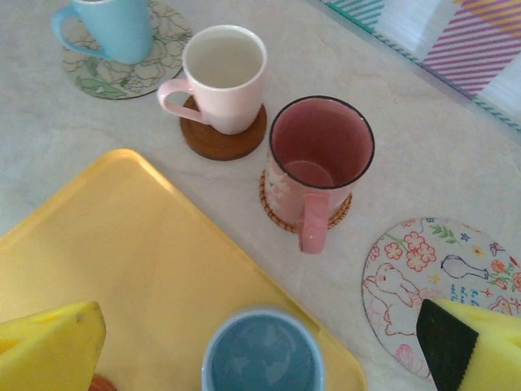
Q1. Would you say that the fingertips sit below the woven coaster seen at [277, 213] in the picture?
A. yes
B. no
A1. A

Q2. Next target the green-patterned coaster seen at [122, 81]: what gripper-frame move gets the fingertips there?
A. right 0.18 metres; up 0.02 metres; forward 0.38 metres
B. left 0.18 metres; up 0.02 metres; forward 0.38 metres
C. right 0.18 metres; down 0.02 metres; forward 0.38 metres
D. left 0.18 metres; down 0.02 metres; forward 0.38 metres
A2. B

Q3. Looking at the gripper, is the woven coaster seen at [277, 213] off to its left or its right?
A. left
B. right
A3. B

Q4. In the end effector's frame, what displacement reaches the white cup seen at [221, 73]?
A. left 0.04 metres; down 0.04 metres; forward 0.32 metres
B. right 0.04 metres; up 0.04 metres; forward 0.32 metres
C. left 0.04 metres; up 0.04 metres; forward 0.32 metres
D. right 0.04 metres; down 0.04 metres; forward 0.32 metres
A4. C

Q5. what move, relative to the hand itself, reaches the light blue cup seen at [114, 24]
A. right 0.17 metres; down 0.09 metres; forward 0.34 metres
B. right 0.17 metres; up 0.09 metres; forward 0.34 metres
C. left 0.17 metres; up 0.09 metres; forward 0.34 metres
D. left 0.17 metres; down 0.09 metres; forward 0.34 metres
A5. C

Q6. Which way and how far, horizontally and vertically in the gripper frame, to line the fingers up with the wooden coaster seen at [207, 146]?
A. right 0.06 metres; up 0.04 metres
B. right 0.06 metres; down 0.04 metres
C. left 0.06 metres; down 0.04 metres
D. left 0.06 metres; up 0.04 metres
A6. C

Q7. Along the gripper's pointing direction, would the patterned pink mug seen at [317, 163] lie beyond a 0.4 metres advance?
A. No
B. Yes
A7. A

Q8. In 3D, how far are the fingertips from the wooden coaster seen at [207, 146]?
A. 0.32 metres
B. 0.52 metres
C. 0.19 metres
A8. A

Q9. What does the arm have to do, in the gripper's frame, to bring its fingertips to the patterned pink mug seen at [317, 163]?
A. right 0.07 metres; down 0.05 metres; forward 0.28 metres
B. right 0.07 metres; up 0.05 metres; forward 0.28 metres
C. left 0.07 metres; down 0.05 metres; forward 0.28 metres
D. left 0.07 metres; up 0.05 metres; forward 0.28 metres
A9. A

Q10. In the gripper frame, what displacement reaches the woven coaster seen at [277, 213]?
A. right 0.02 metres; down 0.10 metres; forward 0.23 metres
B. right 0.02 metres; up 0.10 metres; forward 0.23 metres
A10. A

